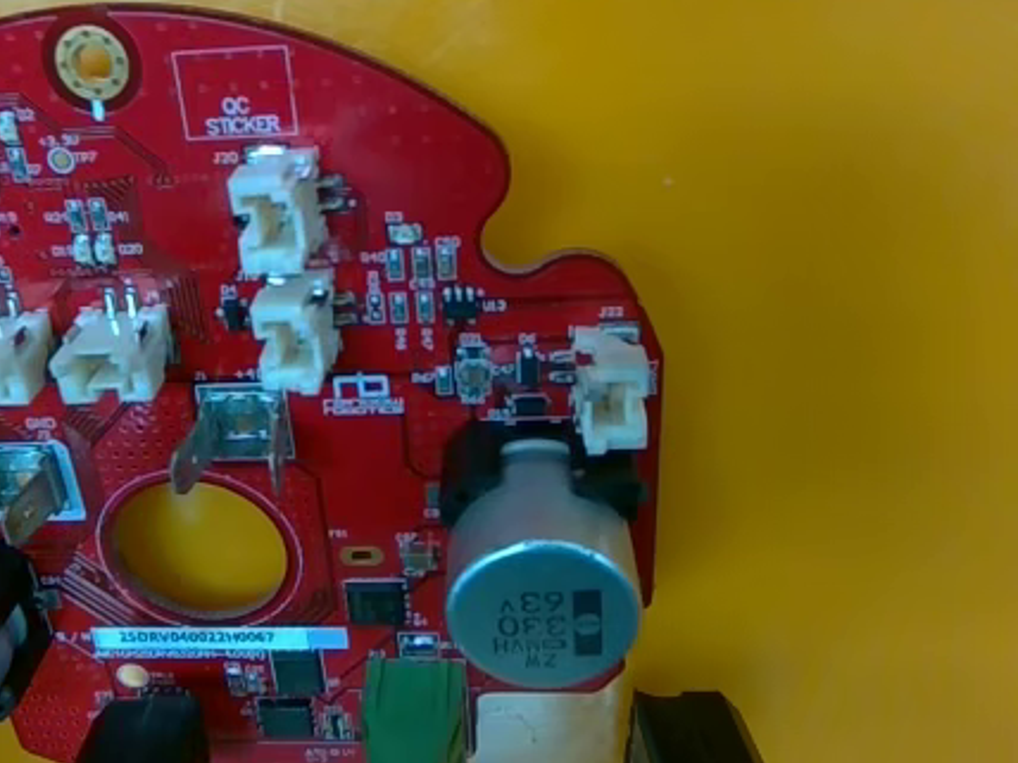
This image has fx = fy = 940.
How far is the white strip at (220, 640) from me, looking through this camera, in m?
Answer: Its depth is about 0.101 meters.
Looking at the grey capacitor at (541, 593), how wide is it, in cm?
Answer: Around 1.5 centimeters across.
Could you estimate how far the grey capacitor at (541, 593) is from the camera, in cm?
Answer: It's 7.4 centimeters away.
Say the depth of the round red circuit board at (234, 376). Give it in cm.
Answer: 8.6 centimeters.
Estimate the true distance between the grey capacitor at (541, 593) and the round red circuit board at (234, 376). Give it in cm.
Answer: roughly 3.3 centimeters
